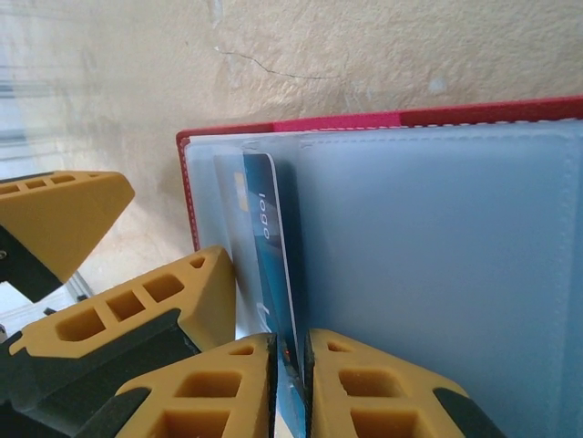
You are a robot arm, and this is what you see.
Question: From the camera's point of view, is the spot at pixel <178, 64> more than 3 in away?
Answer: yes

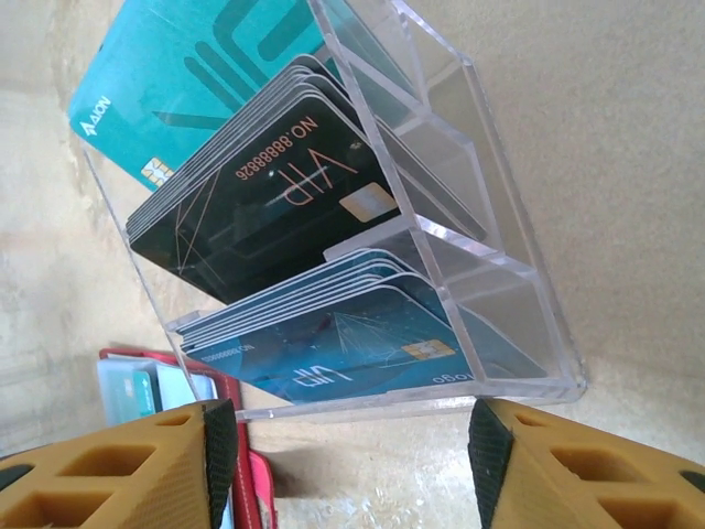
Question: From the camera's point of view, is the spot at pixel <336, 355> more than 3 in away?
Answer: yes

